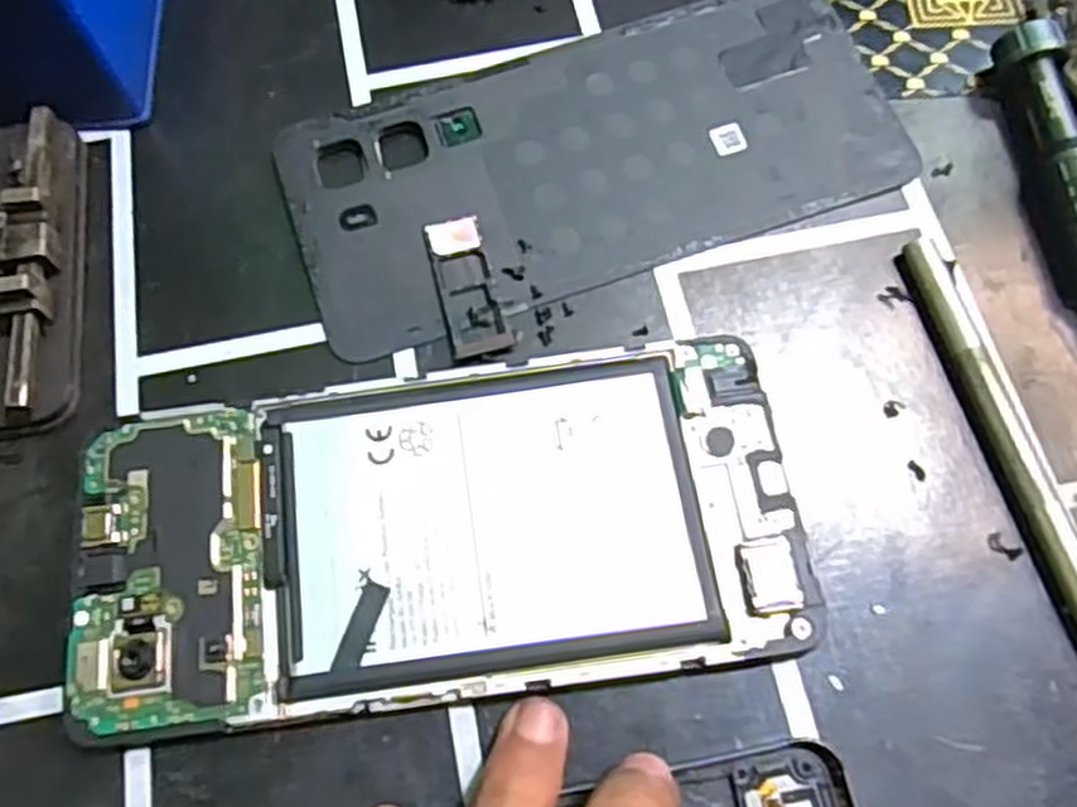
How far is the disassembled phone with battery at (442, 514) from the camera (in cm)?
21.2
